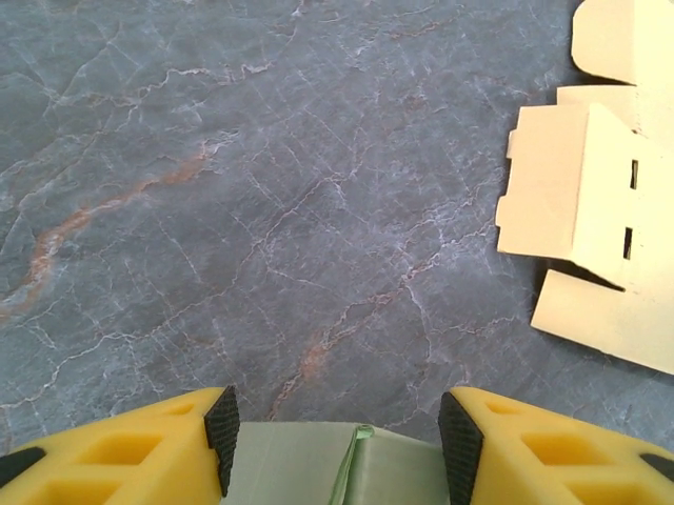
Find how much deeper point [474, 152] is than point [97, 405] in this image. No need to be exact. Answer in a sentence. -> Point [474, 152] is more remote from the camera than point [97, 405] by 0.10 meters.
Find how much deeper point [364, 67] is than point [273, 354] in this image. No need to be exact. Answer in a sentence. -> Point [364, 67] is more remote from the camera than point [273, 354] by 0.05 meters.
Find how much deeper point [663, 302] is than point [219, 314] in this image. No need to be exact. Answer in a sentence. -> Point [663, 302] is more remote from the camera than point [219, 314] by 0.07 meters.
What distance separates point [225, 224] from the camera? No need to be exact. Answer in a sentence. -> The picture puts point [225, 224] at a depth of 0.18 meters.
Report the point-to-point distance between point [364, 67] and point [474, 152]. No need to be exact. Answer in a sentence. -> Taking depth into account, point [364, 67] and point [474, 152] are 0.08 meters apart.
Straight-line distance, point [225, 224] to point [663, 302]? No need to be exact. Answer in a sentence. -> Between point [225, 224] and point [663, 302], the distance is 0.26 meters.
